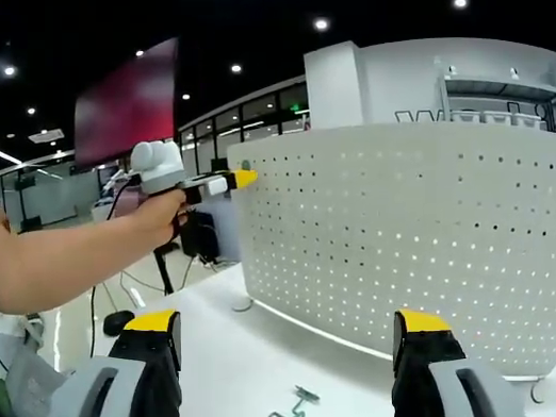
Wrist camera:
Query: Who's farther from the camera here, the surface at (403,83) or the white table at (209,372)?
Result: The surface at (403,83)
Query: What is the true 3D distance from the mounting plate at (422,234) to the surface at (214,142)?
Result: 541.4 centimeters
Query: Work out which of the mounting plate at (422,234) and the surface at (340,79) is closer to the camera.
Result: The mounting plate at (422,234)
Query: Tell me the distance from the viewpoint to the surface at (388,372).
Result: 26.0 centimeters
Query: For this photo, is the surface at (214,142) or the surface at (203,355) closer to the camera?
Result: The surface at (203,355)
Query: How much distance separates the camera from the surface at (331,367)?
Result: 30.2 centimeters
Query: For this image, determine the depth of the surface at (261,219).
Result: 43.3 centimeters
